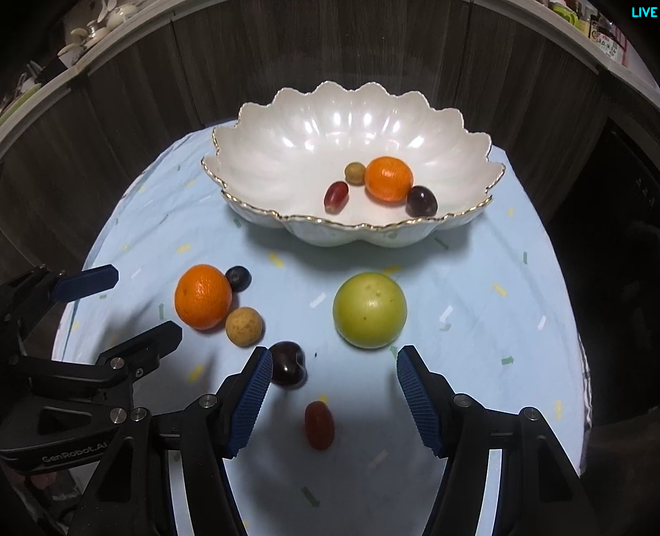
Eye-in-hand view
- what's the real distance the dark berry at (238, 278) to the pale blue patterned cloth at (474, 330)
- about 7.3 inches
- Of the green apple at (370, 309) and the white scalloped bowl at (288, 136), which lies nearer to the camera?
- the green apple
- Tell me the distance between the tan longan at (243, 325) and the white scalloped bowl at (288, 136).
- about 9.6 inches
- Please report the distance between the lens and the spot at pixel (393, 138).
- about 11.1 inches
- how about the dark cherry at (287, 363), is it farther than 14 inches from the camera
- no
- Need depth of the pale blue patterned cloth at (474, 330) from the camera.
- about 6.7 inches
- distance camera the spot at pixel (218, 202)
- about 9.7 inches
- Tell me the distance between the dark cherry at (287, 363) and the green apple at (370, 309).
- about 2.3 inches
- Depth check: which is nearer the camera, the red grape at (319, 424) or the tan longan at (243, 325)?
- the red grape
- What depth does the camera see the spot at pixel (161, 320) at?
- about 7.0 inches
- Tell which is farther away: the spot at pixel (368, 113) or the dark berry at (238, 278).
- the spot at pixel (368, 113)
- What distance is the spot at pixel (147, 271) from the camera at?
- about 8.0 inches
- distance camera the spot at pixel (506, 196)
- about 9.4 inches
